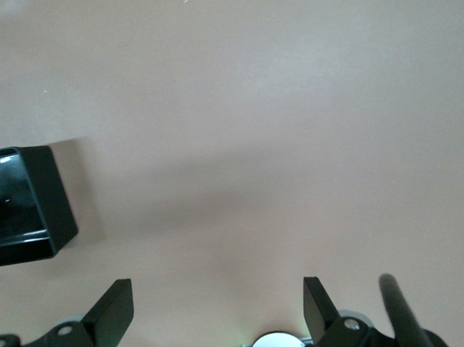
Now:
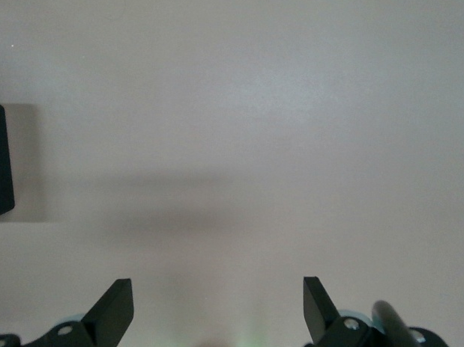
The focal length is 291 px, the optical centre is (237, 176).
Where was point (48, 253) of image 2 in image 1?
[115, 266]
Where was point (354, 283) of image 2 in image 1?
[404, 249]
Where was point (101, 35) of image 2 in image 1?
[117, 62]
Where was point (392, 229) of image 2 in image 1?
[435, 189]
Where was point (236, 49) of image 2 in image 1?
[244, 45]
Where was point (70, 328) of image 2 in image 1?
on the gripper
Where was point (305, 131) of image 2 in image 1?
[327, 110]
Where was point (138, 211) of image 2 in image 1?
[184, 216]
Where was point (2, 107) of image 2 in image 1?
[49, 147]
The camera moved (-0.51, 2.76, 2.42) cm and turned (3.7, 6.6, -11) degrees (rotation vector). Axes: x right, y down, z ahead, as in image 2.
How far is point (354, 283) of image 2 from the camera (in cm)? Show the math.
Same point in image 1: (404, 249)
Lens distortion: small
Corrected for the turn = (404, 249) rotated by (-3.7, -6.6, 11) degrees = (347, 291)
Shift in y = 291 − 283 = 8 px, too small to triangulate
Estimated depth ≈ 66.7 cm
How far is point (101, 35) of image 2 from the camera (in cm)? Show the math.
Same point in image 1: (117, 62)
Lens distortion: small
Corrected for the turn = (117, 62) rotated by (-3.7, -6.6, 11) degrees = (103, 54)
Shift in y = 54 − 35 = 19 px
Pixels from centre = 54 − 176 = -122 px
Depth = (focal length × move down − pixels from centre × move ahead) / shift = (291 × 2.76 − (-122) × 2.42) / 19 = (803.16 − (-295.24)) / 19 = 1098.4 / 19 = 57.8 cm
